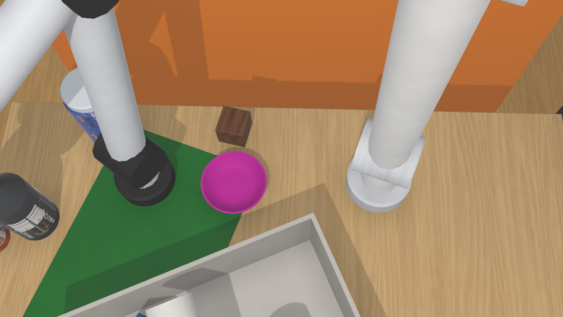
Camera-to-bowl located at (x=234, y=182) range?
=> 36.6 inches
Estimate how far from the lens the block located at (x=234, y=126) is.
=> 36.3 inches
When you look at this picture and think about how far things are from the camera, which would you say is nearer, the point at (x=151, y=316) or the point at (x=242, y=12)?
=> the point at (x=151, y=316)
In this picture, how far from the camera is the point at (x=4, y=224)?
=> 32.3 inches
